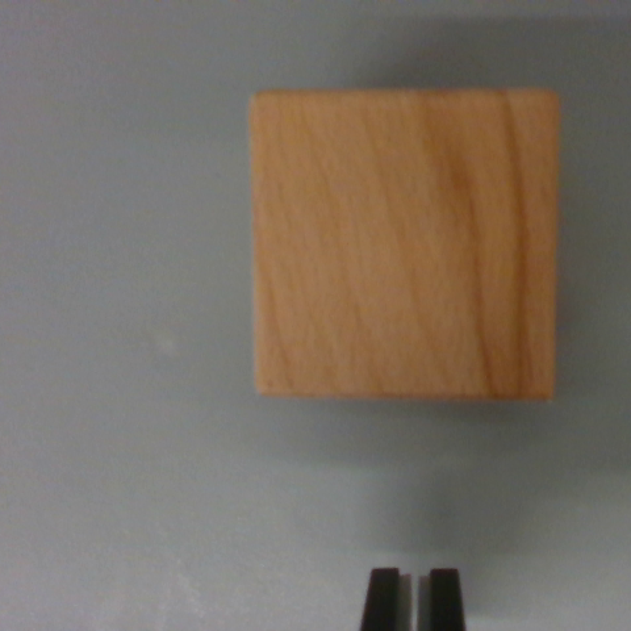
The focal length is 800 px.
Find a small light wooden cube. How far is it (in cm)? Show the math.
Position in the image: (406, 203)
Edge pixels: (404, 91), (404, 396)
Apparent size = 396 - 91 = 305 px
Physical size ~ 4.3 cm
Depth = focal length * physical size / apparent size = 800 * 4.3 / 305 = 11.3 cm
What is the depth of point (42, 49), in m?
0.16
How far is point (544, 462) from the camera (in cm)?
16.0
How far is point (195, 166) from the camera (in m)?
0.16
